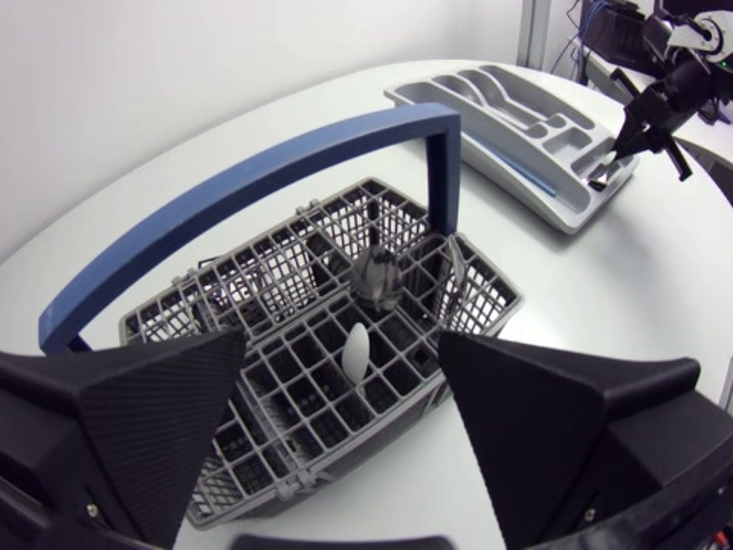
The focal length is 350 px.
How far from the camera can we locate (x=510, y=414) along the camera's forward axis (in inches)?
2.72

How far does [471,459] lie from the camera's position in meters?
0.239

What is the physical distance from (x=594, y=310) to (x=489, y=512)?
0.733ft

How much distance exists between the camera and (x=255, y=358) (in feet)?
0.578

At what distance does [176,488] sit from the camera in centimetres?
6.3

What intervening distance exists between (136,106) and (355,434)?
62.5 cm

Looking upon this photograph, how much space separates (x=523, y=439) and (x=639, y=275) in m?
0.397

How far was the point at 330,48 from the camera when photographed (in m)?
0.628

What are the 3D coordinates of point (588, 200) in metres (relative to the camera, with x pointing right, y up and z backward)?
(0.282, 0.087, -0.365)

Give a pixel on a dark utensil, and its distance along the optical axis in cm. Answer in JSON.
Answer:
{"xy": [376, 281], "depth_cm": 17.7}

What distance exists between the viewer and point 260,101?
0.620m

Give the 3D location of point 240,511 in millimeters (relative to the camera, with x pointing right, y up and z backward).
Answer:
(-56, -112, -127)

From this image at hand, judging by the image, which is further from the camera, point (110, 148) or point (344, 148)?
point (110, 148)

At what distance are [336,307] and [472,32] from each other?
1045 mm

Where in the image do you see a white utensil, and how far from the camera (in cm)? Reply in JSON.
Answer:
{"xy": [356, 352], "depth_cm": 14.9}

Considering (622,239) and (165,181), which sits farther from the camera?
(165,181)

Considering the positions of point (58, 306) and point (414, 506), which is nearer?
point (58, 306)

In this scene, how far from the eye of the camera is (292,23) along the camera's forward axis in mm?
538

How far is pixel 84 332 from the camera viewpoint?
1.034ft
